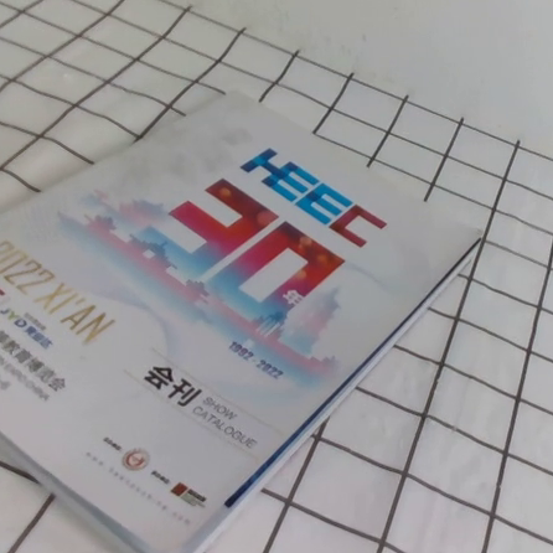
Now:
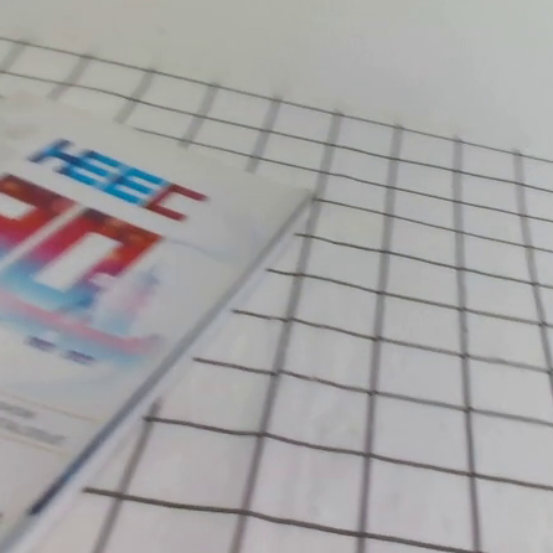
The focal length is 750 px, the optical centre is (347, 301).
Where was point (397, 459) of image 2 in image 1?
[517, 525]
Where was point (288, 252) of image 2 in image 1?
[448, 292]
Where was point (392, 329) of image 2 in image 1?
[532, 391]
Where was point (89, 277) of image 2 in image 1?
[283, 292]
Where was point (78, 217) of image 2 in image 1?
[277, 231]
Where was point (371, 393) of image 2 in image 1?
[504, 454]
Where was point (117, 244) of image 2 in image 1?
[306, 263]
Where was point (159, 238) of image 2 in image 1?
[341, 262]
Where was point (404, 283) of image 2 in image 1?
[550, 344]
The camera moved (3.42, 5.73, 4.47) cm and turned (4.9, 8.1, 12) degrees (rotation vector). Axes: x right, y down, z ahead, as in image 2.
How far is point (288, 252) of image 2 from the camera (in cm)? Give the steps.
Same point in image 1: (448, 292)
Lens distortion: small
With the camera's turn undone = (448, 292) rotated by (-4.9, -8.1, -12) degrees = (345, 346)
Parallax in y = 346 - 252 = 94 px
Pixels from centre = 346 - 301 = 45 px
Depth = (focal length * move down - pixels from centre * move ahead) / parallax = (750 * 5.73 - 45 * 4.47) / 94 = (4297.5 - 201.15) / 94 = 4096.35 / 94 = 43.6 cm
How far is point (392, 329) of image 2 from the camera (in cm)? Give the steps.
Same point in image 1: (532, 391)
Lens distortion: small
With the camera's turn undone = (532, 391) rotated by (-4.9, -8.1, -12) degrees = (446, 424)
Parallax in y = 424 - 329 = 95 px
Pixels from centre = 424 - 301 = 123 px
Depth = (focal length * move down - pixels from centre * move ahead) / parallax = (750 * 5.73 - 123 * 4.47) / 95 = (4297.5 - 549.81) / 95 = 3747.69 / 95 = 39.4 cm
